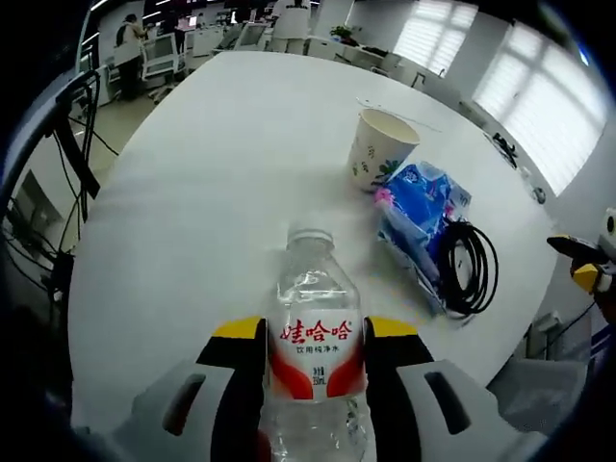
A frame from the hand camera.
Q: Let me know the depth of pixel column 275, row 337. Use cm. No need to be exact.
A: 9
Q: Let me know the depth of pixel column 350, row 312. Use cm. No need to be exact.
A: 10
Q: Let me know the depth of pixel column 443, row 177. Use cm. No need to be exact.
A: 22
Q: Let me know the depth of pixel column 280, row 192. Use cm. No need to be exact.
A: 20
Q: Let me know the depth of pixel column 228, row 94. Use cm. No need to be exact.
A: 31
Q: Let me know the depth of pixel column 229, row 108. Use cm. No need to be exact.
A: 28
